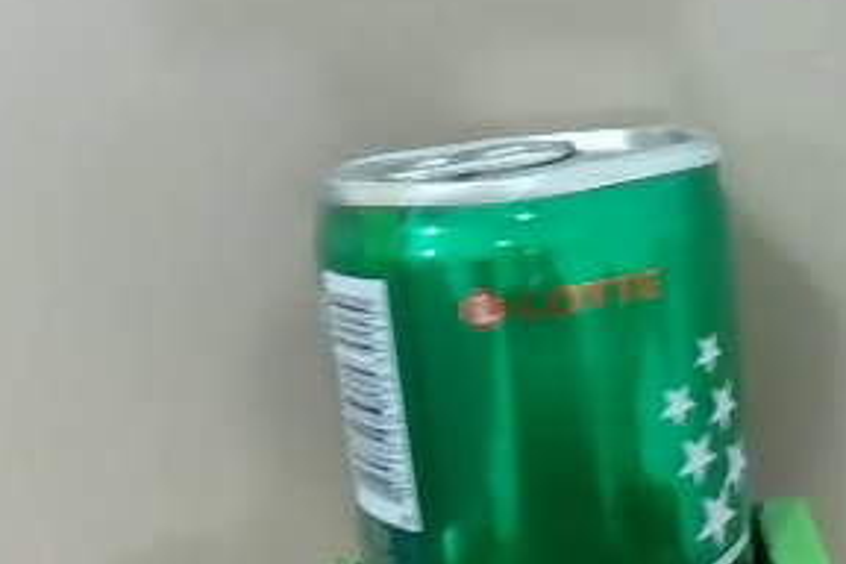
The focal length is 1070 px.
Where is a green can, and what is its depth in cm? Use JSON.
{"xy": [533, 298], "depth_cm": 10.3}
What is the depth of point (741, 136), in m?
0.152
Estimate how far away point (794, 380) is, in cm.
15.8
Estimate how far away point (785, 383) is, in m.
0.158
